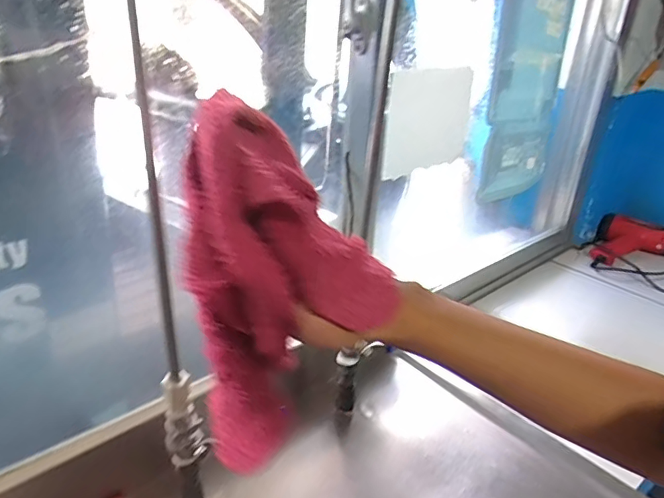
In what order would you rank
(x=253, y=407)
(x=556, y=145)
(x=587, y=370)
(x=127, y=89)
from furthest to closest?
(x=127, y=89) > (x=556, y=145) > (x=587, y=370) > (x=253, y=407)

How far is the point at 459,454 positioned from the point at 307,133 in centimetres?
190.2

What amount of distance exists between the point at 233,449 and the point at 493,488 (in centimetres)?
50.8

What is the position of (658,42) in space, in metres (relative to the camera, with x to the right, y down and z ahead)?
(0.704, -0.445, 1.123)

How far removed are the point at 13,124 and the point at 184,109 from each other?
865mm

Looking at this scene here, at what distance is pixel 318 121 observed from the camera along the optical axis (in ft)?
8.530

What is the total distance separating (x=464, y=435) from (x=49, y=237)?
0.881 m

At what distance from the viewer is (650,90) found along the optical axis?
1.197m

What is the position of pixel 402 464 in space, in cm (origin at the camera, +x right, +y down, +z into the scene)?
(9.3, 28.6, 68.2)

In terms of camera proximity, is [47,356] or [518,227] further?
[518,227]

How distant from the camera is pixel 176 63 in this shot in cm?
163.4

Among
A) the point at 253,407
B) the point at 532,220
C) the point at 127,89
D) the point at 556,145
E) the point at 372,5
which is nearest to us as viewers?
the point at 253,407

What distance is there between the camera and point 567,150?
1237mm

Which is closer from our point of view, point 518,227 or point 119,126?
point 518,227

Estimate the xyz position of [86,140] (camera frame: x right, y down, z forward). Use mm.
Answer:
(-482, -212, 983)

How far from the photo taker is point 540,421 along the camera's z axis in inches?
14.26

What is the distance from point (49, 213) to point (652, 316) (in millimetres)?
1270

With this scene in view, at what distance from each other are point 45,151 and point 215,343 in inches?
34.56

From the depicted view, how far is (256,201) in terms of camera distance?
257 mm

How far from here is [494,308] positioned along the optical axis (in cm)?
117.9

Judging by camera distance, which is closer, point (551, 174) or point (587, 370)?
point (587, 370)

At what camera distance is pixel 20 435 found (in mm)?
1062

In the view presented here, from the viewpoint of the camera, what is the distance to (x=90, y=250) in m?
1.098
